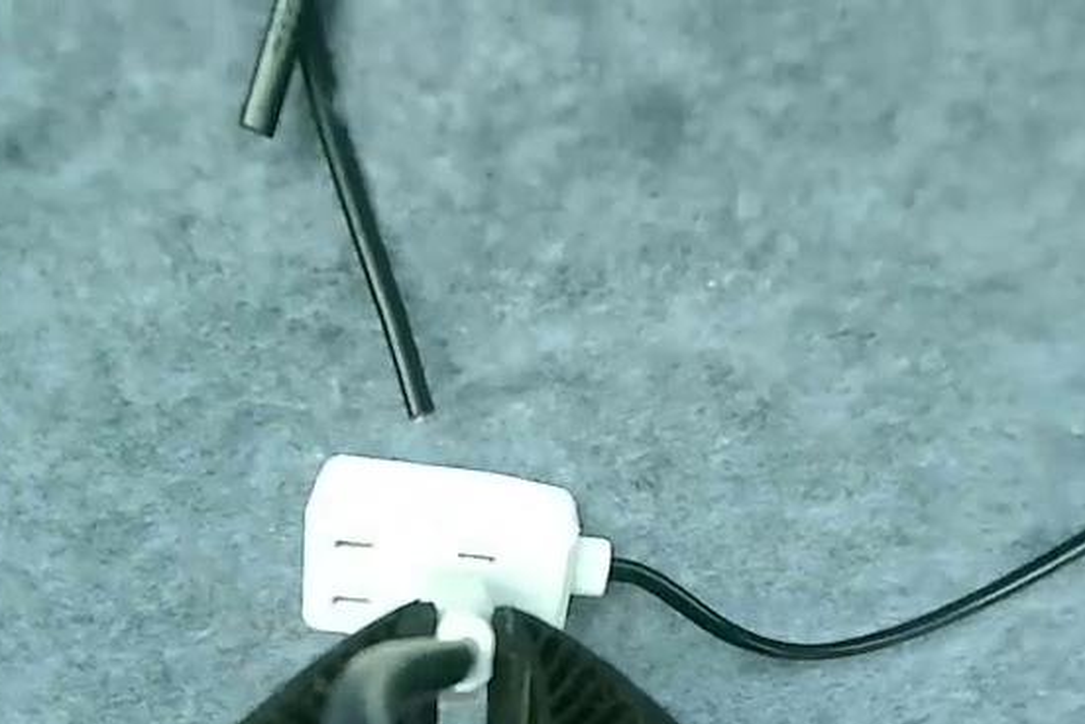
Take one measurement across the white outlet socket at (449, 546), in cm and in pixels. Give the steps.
Real size: about 5.7 cm
Edge pixels: (303, 543), (609, 550)
Apparent size = sqrt((609 - 303)^2 + (550 - 543)^2) = 306 px
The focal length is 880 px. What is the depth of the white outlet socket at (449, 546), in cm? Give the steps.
Depth = focal length * real size / apparent size = 880 * 5.7 / 306 = 16.4 cm
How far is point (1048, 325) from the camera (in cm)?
15.9
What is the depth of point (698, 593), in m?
0.183
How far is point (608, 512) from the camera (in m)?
0.175
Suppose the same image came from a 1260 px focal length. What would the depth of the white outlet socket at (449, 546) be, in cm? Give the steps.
Depth = focal length * real size / apparent size = 1260 * 5.7 / 306 = 23.5 cm
